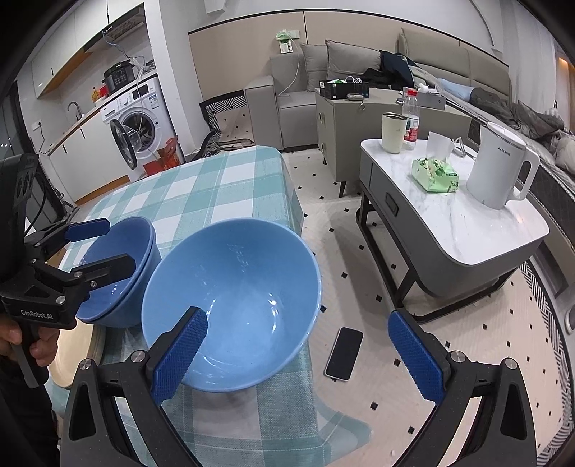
The camera sees the point at (198, 135) at a depth of 62.2 inches.
Measured from the camera, the point at (197, 227) is 14.2 inches away.
From the point at (428, 162) to the point at (354, 351) it is 22.9 inches.
